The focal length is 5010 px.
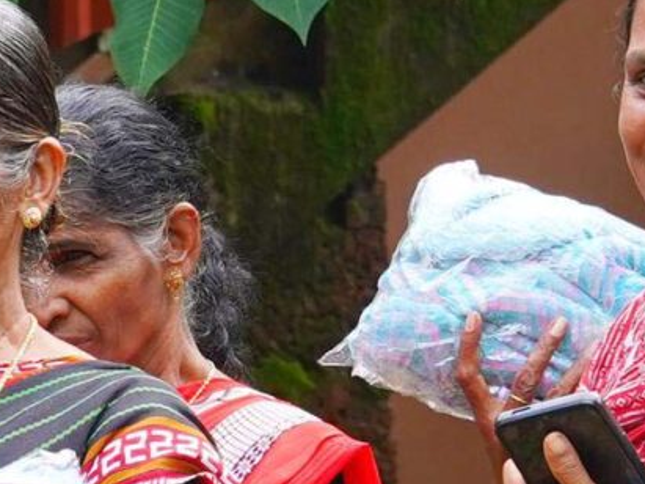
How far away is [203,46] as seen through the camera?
9817 mm

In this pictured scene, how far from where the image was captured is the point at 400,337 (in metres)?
6.80

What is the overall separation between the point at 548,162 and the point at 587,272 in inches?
185

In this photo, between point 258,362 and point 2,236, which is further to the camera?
point 258,362

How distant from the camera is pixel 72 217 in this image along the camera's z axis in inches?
275

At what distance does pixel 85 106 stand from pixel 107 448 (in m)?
1.85

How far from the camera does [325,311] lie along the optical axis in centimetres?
991

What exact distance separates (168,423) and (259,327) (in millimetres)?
4330

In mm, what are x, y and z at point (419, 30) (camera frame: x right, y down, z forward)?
(192, -417, 9925)

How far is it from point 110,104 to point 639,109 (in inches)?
83.1

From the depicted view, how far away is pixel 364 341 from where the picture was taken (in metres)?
6.94

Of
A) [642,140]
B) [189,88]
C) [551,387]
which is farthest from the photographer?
[189,88]

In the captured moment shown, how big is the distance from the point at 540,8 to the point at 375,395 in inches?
33.3

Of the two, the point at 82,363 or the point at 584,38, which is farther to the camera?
the point at 584,38

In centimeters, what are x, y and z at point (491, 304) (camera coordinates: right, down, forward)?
(23, 8, 671)

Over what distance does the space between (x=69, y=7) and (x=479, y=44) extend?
1.33m

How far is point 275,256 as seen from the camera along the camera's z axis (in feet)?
32.2

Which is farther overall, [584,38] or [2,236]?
[584,38]

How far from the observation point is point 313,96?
9.88 meters

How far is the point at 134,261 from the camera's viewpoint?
703 cm

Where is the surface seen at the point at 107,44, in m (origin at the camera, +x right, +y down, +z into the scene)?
(-0.31, -0.28, 7.23)

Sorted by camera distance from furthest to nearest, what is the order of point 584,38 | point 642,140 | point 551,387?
point 584,38
point 551,387
point 642,140

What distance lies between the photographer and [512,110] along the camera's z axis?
11.3m
